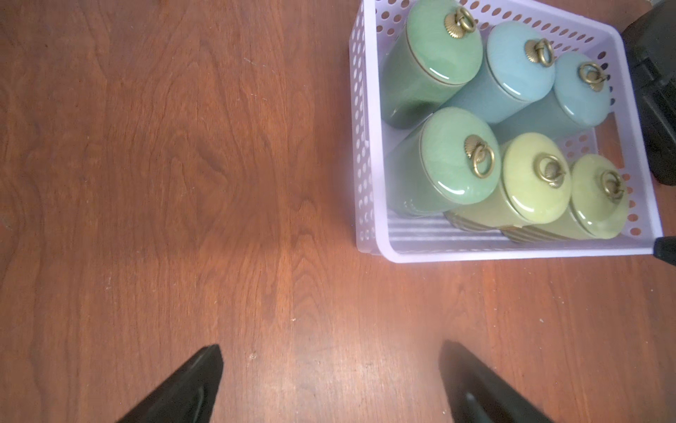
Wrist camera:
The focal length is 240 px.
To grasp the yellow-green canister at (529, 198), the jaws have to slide right.
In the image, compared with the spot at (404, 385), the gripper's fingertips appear higher.
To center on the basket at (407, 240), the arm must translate right.
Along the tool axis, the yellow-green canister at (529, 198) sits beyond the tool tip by 12.6cm.
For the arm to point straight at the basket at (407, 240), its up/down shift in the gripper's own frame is 5.6cm down.
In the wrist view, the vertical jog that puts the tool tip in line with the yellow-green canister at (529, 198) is 0.8cm up.
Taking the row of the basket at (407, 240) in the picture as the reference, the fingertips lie below it.
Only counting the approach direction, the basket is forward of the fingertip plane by 16.5cm.
